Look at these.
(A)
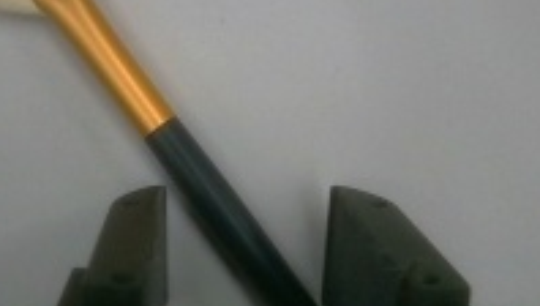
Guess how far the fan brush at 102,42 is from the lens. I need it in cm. 10.3
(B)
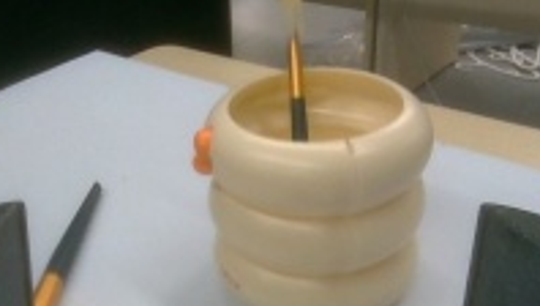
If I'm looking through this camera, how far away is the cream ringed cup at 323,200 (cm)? 24.2
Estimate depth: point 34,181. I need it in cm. 40.5
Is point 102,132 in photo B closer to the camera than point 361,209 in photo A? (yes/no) No.
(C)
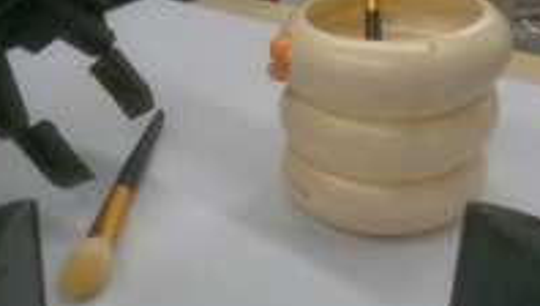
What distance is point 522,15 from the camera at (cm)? 227.3
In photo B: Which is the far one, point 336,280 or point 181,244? point 181,244
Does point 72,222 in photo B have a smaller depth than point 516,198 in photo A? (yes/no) No.
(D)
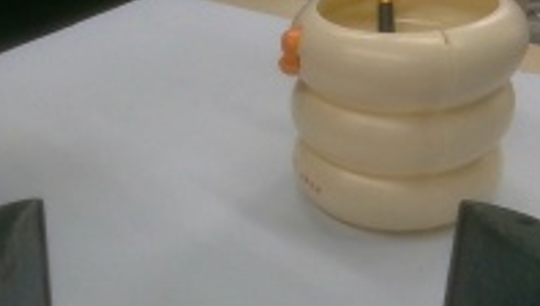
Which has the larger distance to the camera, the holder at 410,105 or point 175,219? point 175,219
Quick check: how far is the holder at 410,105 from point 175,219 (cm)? 13.3
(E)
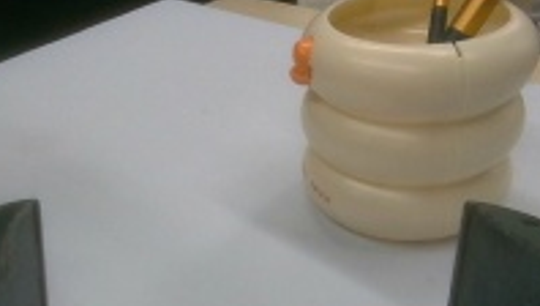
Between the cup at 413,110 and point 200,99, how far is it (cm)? 21.8
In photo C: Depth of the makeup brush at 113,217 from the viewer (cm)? 30.2
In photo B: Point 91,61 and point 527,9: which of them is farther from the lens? point 527,9
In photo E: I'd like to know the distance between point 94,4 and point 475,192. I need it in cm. 67.5
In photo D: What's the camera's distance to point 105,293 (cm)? 26.5
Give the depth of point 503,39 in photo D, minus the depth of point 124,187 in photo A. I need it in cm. 14.9
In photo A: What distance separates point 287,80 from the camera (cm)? 11.5
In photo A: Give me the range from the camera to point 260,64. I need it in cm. 11.4
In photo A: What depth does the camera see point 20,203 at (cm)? 10.3
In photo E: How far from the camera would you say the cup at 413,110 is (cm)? 25.3
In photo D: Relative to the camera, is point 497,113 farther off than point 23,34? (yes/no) No.
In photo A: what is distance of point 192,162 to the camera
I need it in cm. 10.6
